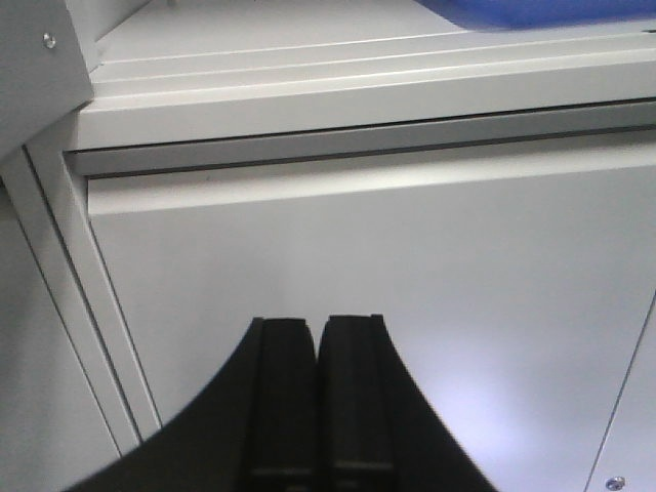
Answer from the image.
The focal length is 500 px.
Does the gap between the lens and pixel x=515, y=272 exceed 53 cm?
No.
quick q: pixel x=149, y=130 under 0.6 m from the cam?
Yes.
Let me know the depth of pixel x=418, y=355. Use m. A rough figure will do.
0.42 m.
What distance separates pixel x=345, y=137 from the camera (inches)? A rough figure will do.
12 in.
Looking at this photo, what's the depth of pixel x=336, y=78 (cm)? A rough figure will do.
31 cm.
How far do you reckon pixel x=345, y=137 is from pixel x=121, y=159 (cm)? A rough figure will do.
14 cm.
